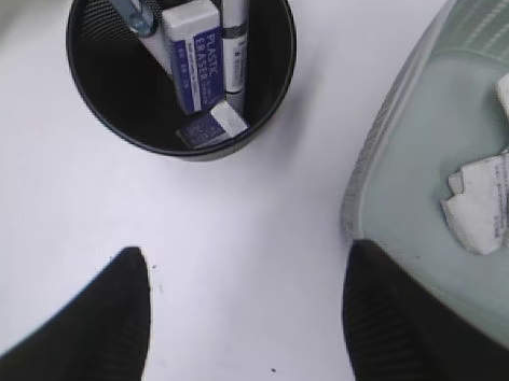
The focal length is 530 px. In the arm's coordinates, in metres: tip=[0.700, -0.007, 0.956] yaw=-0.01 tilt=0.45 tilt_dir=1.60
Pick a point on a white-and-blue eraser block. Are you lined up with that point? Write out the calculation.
White-and-blue eraser block: at (197, 53)
Spot straight below the gripper: (246, 230)
Gap right in the image ≈ -0.019 m
Gap up in the image ≈ 0.075 m
Image right, in the arm's axes = (cos(yaw), sin(yaw)) = (cos(-0.01), sin(-0.01)) = (1.000, -0.010)
Image up, in the arm's axes = (-sin(yaw), cos(yaw)) = (0.010, 1.000)
Move = gap right × image right + gap up × image up = -0.019 × (1.000, -0.010) + 0.075 × (0.010, 1.000) = (-0.018, 0.075) m
Target = tip + move = (0.700, -0.007) + (-0.018, 0.075) = (0.682, 0.068) m
Length of the move = √((-0.018)² + 0.075²) = 0.077 m
Lined up (within 0.02 m)? 0.077 ≥ 0.02, so no
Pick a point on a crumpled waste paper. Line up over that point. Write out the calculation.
Crumpled waste paper: at (498, 179)
Spot straight below the gripper: (246, 230)
Gap right in the image ≈ 0.132 m
Gap up in the image ≈ 0.027 m
Image right, in the arm's axes = (cos(yaw), sin(yaw)) = (cos(-0.01), sin(-0.01)) = (1.000, -0.010)
Image up, in the arm's axes = (-sin(yaw), cos(yaw)) = (0.010, 1.000)
Move = gap right × image right + gap up × image up = 0.132 × (1.000, -0.010) + 0.027 × (0.010, 1.000) = (0.132, 0.026) m
Target = tip + move = (0.700, -0.007) + (0.132, 0.026) = (0.832, 0.019) m
Length of the move = √(0.132² + 0.026²) = 0.135 m
Lined up before moving (within 0.02 m)? 0.135 ≥ 0.02, so no
